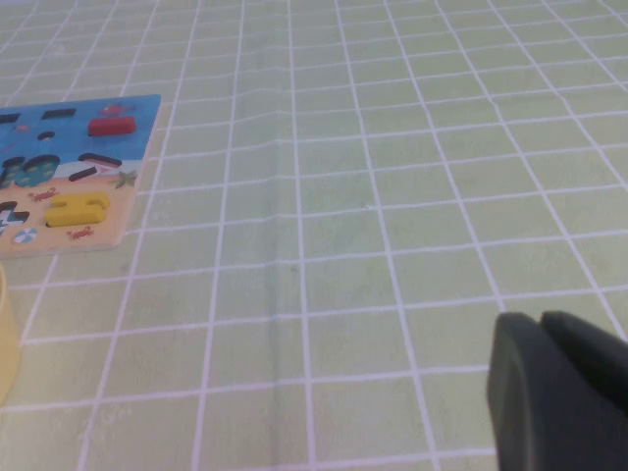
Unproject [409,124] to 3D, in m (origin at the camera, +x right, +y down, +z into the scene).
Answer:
(0.074, -0.085, 0.427)

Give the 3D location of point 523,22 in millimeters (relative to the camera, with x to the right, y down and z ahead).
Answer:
(194, -197, 533)

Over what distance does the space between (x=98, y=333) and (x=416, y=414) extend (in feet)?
0.551

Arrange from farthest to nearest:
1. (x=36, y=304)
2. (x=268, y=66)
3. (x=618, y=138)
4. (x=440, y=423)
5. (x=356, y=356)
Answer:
(x=268, y=66), (x=618, y=138), (x=36, y=304), (x=356, y=356), (x=440, y=423)

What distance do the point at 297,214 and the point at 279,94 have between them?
0.516 feet

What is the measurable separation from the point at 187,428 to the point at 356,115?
271mm

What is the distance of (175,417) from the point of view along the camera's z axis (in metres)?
0.266

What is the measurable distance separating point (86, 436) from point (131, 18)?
0.509 meters

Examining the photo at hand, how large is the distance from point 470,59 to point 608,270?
0.831 feet

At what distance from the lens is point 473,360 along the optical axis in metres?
0.269

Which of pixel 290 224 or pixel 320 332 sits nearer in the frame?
pixel 320 332

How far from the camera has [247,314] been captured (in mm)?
309

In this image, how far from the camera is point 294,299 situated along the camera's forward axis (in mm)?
313

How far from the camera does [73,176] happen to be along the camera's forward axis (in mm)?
420

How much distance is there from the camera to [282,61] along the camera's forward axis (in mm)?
527

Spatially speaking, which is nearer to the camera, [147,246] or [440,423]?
[440,423]

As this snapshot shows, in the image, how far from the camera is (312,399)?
0.264 m

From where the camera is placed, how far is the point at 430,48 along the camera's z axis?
0.513m

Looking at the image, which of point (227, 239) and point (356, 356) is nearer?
point (356, 356)

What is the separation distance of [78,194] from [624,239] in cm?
33.1

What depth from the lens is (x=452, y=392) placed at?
10.14 inches

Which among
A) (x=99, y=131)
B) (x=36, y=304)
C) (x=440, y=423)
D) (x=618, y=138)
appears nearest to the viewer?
(x=440, y=423)

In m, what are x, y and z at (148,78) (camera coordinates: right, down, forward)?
(-0.140, -0.147, 0.533)
